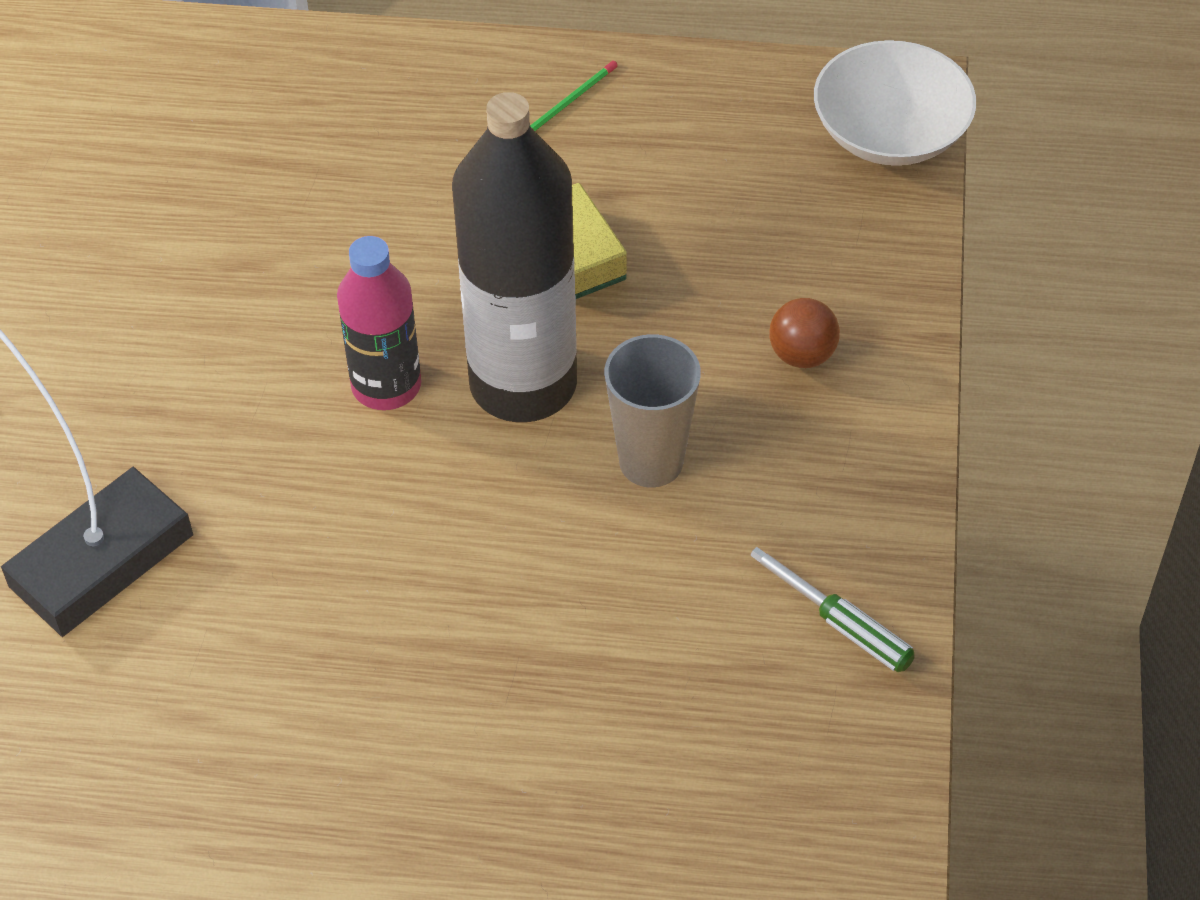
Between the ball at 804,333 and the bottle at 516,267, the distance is 0.3 meters.
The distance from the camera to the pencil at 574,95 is 2.1 meters.
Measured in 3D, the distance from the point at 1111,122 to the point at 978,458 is 0.6 meters.
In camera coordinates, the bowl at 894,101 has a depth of 2.1 meters.
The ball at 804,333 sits 1.9 meters from the camera.
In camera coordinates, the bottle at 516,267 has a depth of 1.7 meters.
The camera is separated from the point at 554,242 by 1.7 meters.
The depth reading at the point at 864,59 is 2.1 meters.
